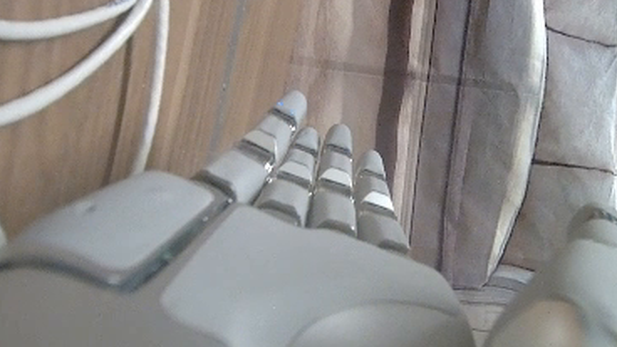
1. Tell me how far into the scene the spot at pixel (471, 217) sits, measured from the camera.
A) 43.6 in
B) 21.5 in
B
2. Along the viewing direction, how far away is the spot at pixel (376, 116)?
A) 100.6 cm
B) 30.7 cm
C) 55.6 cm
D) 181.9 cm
C
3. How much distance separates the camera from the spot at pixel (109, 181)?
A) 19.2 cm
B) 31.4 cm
A
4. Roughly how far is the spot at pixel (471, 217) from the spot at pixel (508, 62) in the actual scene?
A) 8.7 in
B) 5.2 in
A
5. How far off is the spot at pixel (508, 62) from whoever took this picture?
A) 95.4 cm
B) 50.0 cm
B
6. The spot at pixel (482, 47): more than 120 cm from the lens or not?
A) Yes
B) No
B
